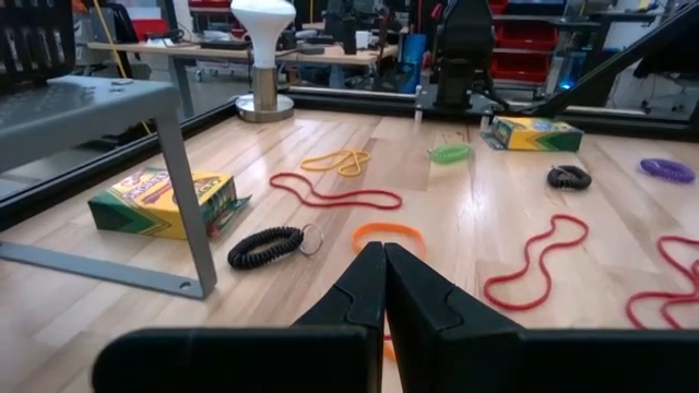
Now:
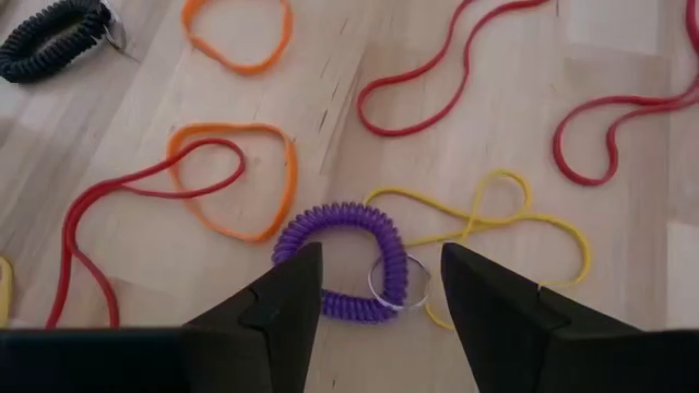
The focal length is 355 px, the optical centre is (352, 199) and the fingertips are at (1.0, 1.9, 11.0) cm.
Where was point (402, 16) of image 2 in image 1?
[492, 248]
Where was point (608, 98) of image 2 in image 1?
[649, 293]
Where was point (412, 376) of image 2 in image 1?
out of view
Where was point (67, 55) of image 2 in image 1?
[277, 254]
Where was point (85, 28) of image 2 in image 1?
[290, 242]
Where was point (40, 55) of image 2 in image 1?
[259, 253]
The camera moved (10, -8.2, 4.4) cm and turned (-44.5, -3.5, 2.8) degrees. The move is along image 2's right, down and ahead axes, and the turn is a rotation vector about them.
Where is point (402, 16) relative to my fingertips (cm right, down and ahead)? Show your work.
Same point in image 1: (492, 248)
Lens distortion: small
Without the rotation = (492, 248) rotated by (44.5, 3.5, -2.8) degrees = (552, -80)
Parallax in x = 552 - 402 = 150 px
Pixels from centre = 552 - 352 = 200 px
Depth = (focal length × move right - pixels from centre × move ahead) / parallax = (355 × 10 - 200 × 4.4) / 150 = (3550 - 880) / 150 = 2670 / 150 = 17.8 cm
Right of the camera = (x - centre x) × depth / focal length = (402 - 352) × 17.8 / 355 = 2.5 cm
Down from the camera = (y - centre y) × depth / focal length = (16 - 199) × 17.8 / 355 = -9.2 cm
Offset = (right, down, depth) - fingertips = (2.5, -9.2, 17.8) - (1.0, 1.9, 11.0) = (1.5, -11.1, 6.8) cm
Would closing now pinch that exact spot? no
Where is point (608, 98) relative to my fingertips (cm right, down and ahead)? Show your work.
Same point in image 1: (649, 293)
Lens distortion: small
Without the rotation = (649, 293) rotated by (44.5, 3.5, -2.8) degrees = (730, -27)
Parallax in y = -27 - 98 = -125 px
Pixels from centre = -27 - 199 = -226 px
Depth = (focal length × move down - pixels from centre × move ahead) / parallax = (355 × (-8.2) - (-226) × 4.4) / (-125) = (-2911 - (-994.4)) / (-125) = -1916.6 / (-125) = 15.3 cm
Right of the camera ≈ 11.2 cm
Down from the camera ≈ -4.4 cm
Offset = (right, down, depth) - fingertips = (11.2, -4.4, 15.3) - (1.0, 1.9, 11.0) = (10.2, -6.3, 4.3) cm
Would closing now pinch that exact spot? no
